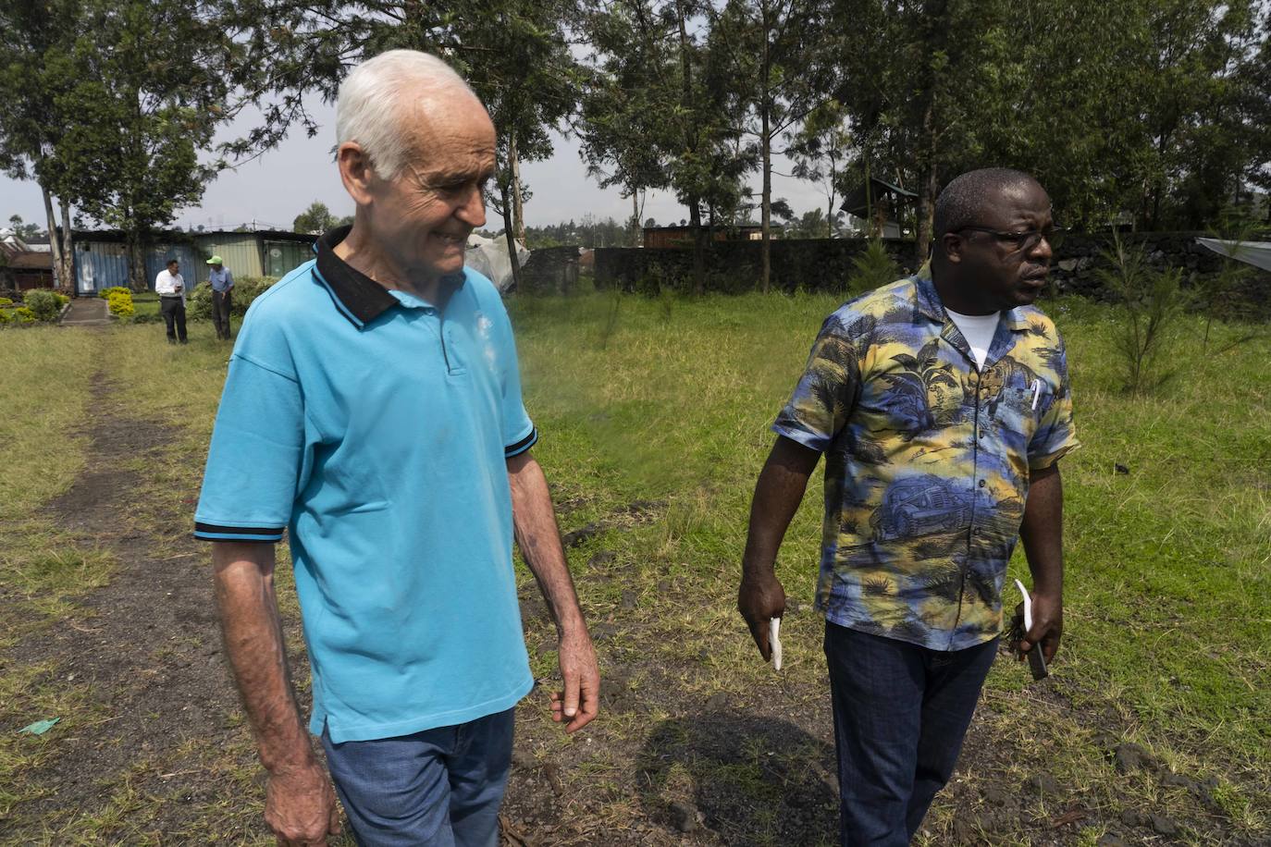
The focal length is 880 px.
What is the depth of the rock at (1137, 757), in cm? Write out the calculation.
Opposite edges: (1114, 759), (1156, 759)
True size ≈ 13.4 cm
Apparent size = 1156 - 1114 = 42 px
Distance from the camera = focal length * true size / apparent size = 880 * 13.4 / 42 = 280.8 cm
